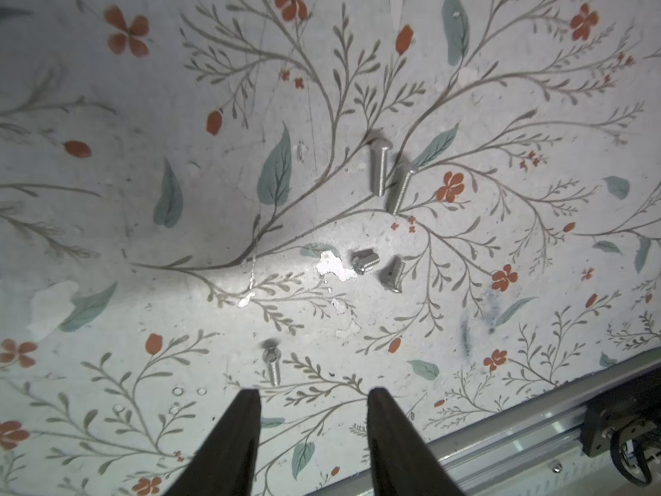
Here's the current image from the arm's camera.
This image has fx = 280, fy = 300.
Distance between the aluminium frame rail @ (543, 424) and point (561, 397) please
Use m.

Around 0.029 metres

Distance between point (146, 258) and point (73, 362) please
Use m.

Around 0.059 metres

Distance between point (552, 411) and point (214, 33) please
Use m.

Around 0.336 metres

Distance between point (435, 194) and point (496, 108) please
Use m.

Around 0.046 metres

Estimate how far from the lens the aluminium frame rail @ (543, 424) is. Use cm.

Around 24.7 centimetres

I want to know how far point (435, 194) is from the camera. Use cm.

Around 14.2 centimetres

